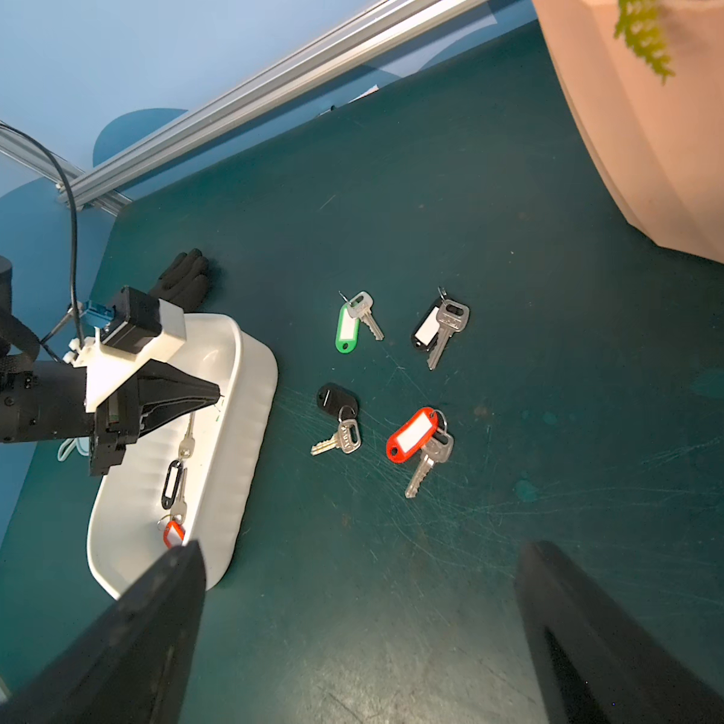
Making a two-panel strip of the black-tagged key at (337, 400) and the bare key at (454, 312) arranged as they are in the photo, which panel goes on the right, the bare key at (454, 312) or the black-tagged key at (337, 400)?
the bare key
Were the bare key at (454, 312) dragged directly away from the gripper, would it drift right or left in this view?
right
